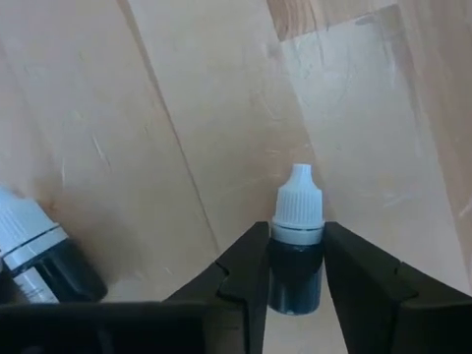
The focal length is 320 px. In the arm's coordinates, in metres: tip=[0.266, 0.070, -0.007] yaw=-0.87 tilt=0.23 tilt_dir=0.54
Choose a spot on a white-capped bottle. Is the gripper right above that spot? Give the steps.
White-capped bottle: at (296, 236)
Going straight down, the gripper lands at: (296, 232)
Gap right in the picture ≈ -0.002 m
Gap up in the picture ≈ 0.003 m
Picture right, in the arm's axes = (cos(yaw), sin(yaw)) = (cos(-0.87), sin(-0.87)) = (0.645, -0.764)
Picture up, in the arm's axes = (-sin(yaw), cos(yaw)) = (0.764, 0.645)
Move = gap right × picture right + gap up × picture up = -0.002 × (0.645, -0.764) + 0.003 × (0.764, 0.645) = (0.001, 0.003) m
Goal = tip + move = (0.266, 0.070) + (0.001, 0.003) = (0.267, 0.073) m
Length of the move = √(0.001² + 0.003²) = 0.003 m
Lined up (within 0.02 m)? 0.003 < 0.02, so yes
